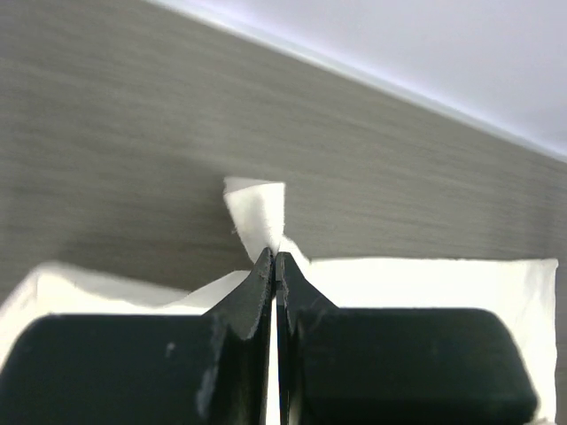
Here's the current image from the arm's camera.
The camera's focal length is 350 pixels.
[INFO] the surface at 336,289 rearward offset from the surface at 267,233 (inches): 7.2
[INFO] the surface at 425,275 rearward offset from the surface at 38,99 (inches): 5.8
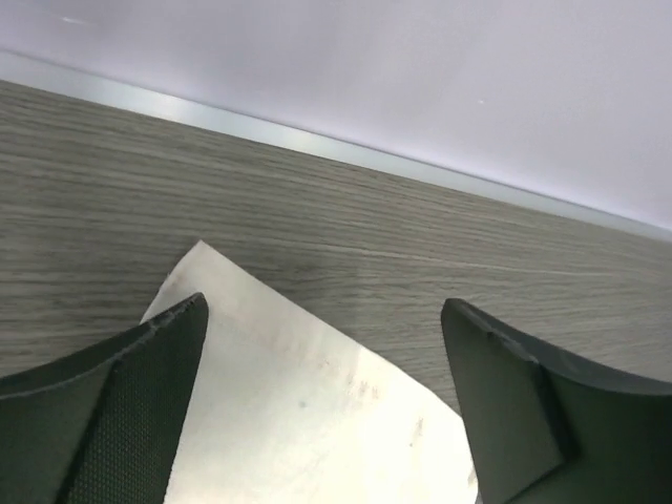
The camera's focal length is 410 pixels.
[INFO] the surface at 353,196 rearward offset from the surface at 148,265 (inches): 2.0
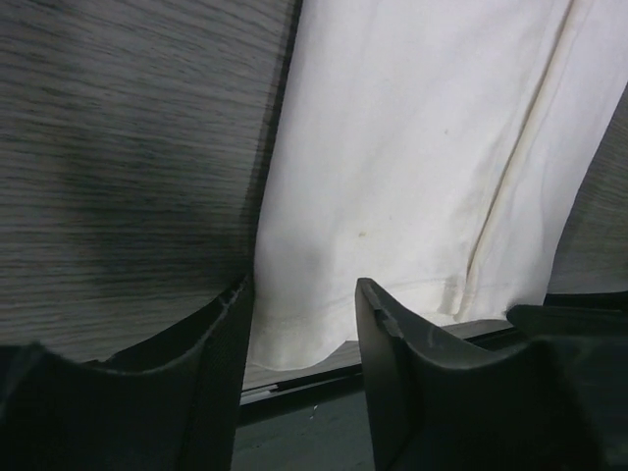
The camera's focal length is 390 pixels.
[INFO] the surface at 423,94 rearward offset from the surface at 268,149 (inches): 1.1
